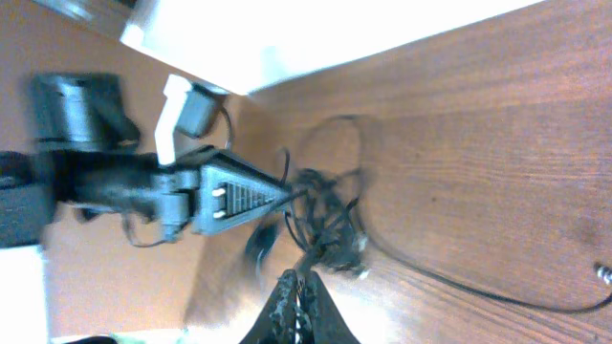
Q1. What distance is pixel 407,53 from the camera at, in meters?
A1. 0.572 meters.

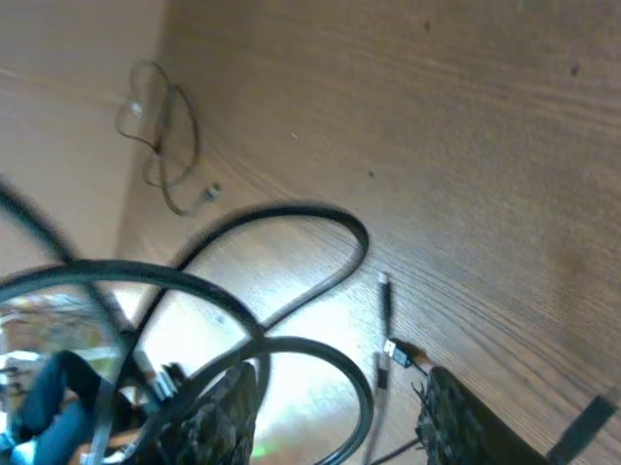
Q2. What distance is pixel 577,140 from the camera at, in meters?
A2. 0.251 meters.

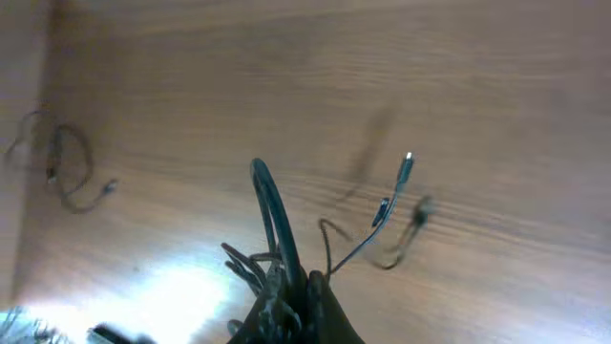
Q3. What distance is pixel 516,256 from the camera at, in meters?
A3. 0.324 meters.

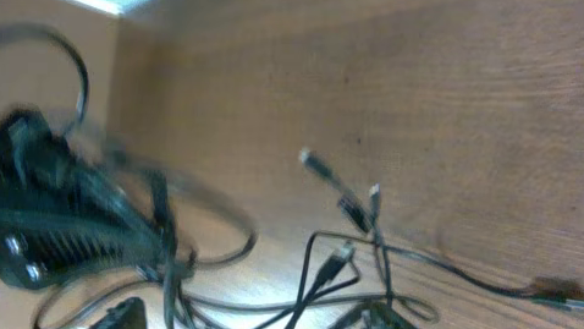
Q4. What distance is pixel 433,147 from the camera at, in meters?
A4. 0.390 meters.

